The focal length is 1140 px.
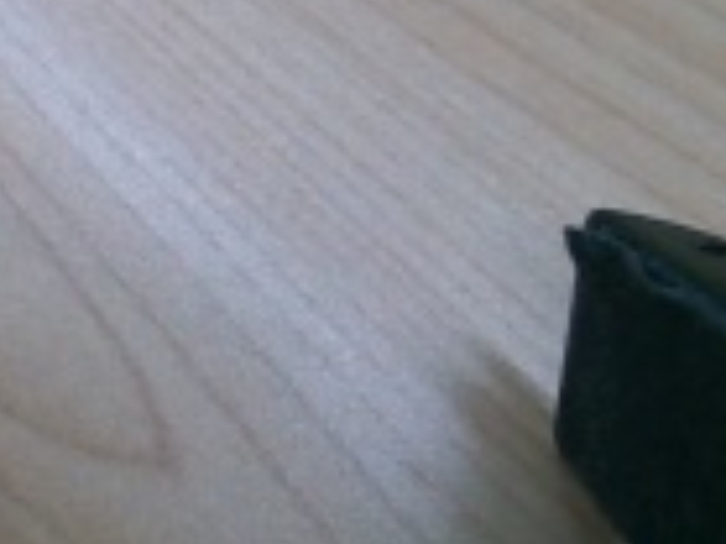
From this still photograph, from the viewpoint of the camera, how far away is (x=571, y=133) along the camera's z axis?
13.5 cm

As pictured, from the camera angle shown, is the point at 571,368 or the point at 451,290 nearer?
the point at 571,368

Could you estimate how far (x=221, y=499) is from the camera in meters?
0.108

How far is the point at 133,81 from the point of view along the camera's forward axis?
12.6 cm

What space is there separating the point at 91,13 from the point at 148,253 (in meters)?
0.032

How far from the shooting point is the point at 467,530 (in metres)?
0.112

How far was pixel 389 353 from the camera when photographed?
119mm

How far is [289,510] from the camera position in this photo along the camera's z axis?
10.9cm

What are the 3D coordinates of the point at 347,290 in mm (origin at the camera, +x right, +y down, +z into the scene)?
(-2, 2, 121)

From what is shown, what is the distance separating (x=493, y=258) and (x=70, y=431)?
4.8 cm

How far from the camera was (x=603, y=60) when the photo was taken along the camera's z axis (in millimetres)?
141

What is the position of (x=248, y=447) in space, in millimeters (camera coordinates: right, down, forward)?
(-11, 17, 111)

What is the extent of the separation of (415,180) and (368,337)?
0.020 m

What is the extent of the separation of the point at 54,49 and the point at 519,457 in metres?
0.066

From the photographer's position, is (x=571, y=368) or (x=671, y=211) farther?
(x=671, y=211)

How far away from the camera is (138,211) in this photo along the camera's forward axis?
11.9 cm

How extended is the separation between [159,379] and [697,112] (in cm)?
7.0

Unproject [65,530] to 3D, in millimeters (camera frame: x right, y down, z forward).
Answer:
(-27, 24, 103)

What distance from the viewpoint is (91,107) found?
12.4cm
